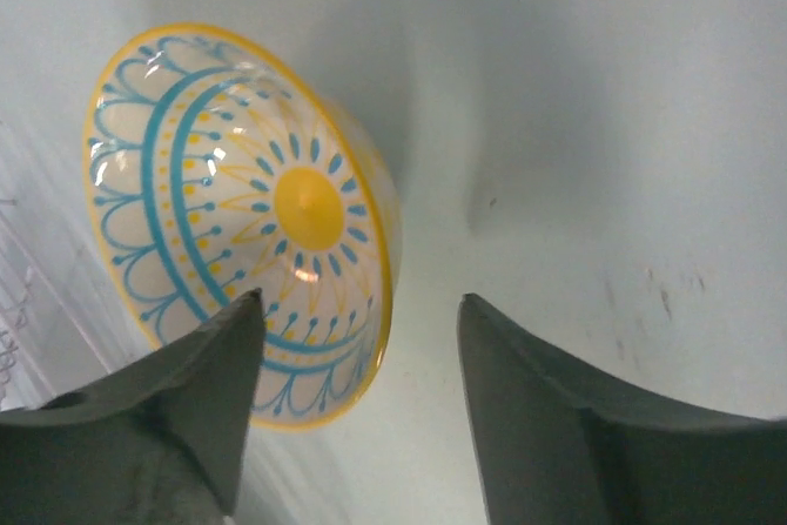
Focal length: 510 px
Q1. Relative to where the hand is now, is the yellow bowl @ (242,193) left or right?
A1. Left, as far as I can tell.

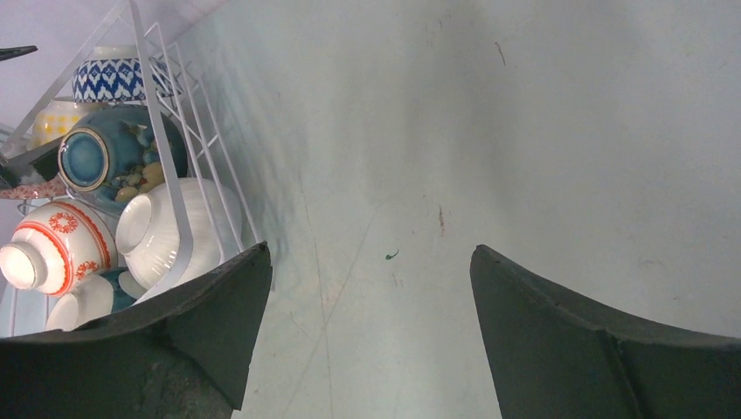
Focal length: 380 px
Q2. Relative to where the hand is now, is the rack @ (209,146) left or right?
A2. Left, as far as I can tell.

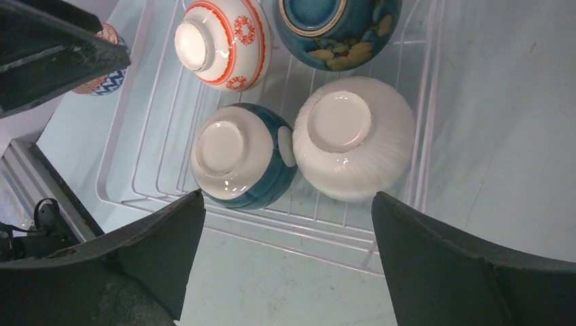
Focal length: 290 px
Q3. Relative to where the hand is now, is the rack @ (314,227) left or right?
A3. Right, as far as I can tell.

